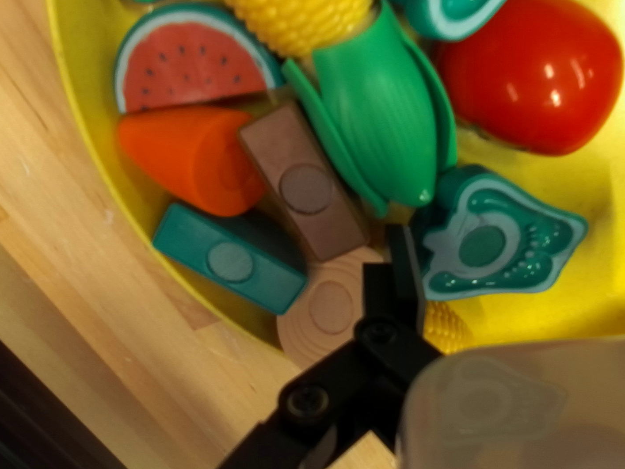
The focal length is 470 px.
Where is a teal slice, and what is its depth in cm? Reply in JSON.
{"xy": [482, 242], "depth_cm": 15.7}
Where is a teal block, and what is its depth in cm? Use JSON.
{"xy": [230, 261], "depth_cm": 15.7}
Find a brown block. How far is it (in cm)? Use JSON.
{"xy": [303, 185], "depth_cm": 14.4}
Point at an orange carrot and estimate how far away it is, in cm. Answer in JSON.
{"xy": [189, 159], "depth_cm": 13.8}
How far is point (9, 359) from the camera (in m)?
0.224
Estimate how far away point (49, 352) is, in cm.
22.6
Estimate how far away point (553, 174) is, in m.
0.169
